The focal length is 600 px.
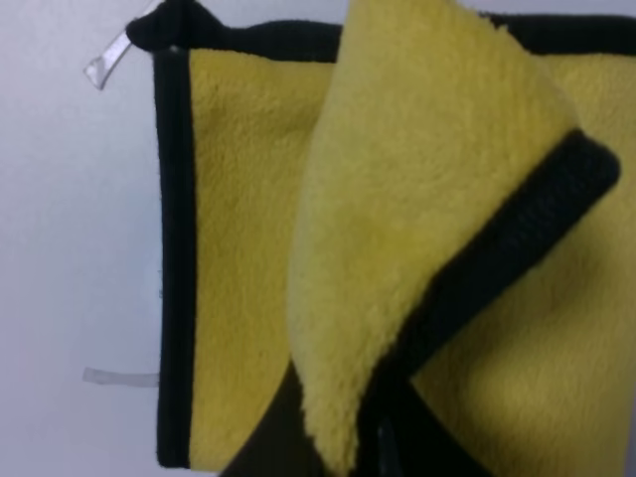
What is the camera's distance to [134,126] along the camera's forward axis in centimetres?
19.2

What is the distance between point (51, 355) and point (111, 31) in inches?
4.13

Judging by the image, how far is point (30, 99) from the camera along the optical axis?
0.19 meters

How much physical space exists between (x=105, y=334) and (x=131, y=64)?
0.283 ft

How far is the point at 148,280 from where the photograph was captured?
0.19 m

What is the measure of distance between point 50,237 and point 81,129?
36 millimetres

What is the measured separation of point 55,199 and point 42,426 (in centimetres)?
7.4

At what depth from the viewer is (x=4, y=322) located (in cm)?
19.8

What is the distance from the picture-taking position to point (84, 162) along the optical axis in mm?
193

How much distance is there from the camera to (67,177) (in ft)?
0.64

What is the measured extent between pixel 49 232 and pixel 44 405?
5.7 centimetres

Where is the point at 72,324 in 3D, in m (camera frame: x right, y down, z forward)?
(-0.080, 0.027, 0.197)

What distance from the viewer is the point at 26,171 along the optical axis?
0.638 feet

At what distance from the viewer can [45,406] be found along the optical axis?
0.652 ft

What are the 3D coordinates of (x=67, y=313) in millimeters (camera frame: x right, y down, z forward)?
(-81, 24, 197)

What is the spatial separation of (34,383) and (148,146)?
0.09 m

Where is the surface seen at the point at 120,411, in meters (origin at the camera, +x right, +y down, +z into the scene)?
(-0.065, 0.056, 0.198)

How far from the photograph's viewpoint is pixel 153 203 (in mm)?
192
